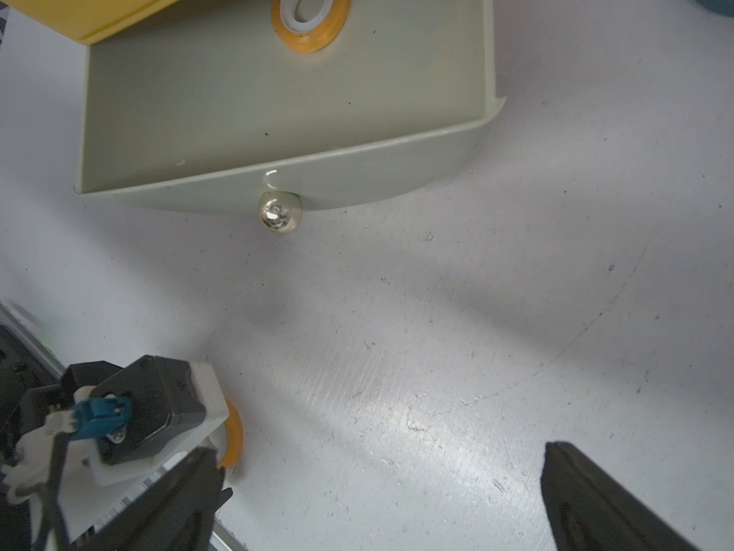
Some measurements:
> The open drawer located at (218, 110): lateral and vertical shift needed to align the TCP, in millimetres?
left: 103, up: 74
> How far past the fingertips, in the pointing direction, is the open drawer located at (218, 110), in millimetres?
197
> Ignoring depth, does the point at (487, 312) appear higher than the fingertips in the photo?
yes
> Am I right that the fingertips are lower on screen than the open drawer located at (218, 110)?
yes
